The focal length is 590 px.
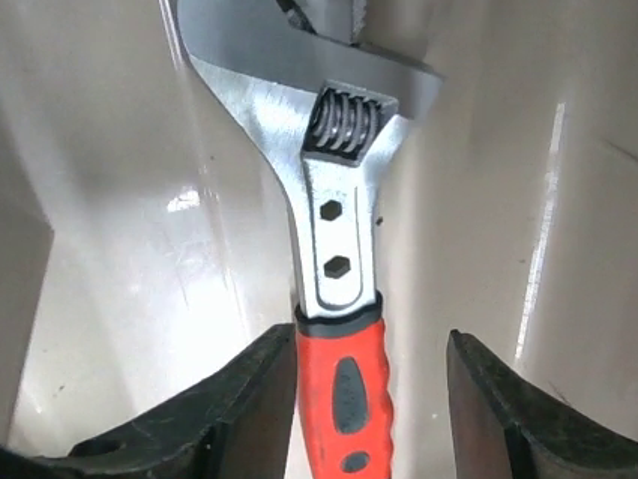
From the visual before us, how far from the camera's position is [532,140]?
18.7cm

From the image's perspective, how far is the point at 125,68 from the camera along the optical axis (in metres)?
0.15

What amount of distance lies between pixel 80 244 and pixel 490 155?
0.13 m

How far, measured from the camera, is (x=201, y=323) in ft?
0.65

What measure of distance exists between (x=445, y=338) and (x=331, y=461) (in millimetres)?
66

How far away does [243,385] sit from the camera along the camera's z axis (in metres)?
0.10

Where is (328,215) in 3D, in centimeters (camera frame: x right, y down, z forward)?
(0.3, -0.7, 16.5)

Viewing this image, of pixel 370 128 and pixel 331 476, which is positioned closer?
pixel 370 128

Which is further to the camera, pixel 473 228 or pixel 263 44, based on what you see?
pixel 473 228

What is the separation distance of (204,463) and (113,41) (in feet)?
0.36

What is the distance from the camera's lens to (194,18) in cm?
13.8

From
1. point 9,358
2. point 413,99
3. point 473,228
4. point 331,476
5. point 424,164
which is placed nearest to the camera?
point 9,358

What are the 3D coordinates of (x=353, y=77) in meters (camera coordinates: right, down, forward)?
(0.009, -0.040, 0.146)

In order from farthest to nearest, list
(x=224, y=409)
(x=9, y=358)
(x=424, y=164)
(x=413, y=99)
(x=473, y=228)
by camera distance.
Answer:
1. (x=473, y=228)
2. (x=424, y=164)
3. (x=413, y=99)
4. (x=9, y=358)
5. (x=224, y=409)

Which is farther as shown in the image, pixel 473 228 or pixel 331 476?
pixel 331 476

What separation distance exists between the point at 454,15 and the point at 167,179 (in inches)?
3.54

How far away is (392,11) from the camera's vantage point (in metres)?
0.15

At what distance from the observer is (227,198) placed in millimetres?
175

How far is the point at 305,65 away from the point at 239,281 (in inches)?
3.02

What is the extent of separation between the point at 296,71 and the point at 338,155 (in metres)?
0.02

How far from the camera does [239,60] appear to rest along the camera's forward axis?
0.459 ft

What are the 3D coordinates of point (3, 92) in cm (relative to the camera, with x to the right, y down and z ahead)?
(-7.3, -3.4, 14.6)

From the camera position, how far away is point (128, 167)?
0.16 meters
